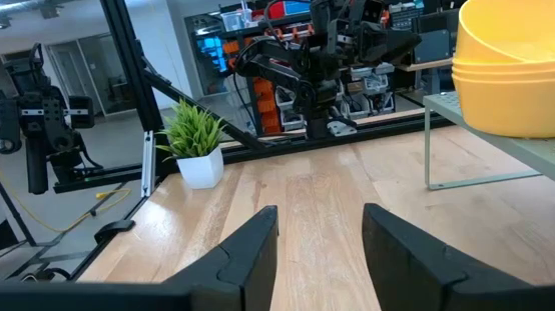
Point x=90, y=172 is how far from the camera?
79.5 centimeters
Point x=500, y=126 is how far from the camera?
25.6 centimeters
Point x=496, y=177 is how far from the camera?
45.5 centimeters
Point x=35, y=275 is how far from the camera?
37.7 centimeters
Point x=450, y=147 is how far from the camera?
58.7 centimeters
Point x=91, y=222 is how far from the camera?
247.7 centimeters
